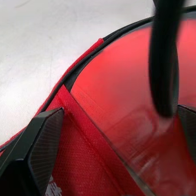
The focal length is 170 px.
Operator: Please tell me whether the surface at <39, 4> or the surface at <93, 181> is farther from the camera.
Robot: surface at <39, 4>
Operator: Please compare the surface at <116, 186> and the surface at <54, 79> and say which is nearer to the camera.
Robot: surface at <116, 186>
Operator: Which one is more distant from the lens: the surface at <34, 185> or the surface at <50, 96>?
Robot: surface at <50, 96>
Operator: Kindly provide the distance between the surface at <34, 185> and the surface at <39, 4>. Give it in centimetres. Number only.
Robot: 20.1
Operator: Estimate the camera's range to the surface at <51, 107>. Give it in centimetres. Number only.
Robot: 11.1
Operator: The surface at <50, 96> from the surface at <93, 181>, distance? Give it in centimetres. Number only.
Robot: 6.5
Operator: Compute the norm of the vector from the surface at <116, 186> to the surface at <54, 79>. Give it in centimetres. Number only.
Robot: 9.4
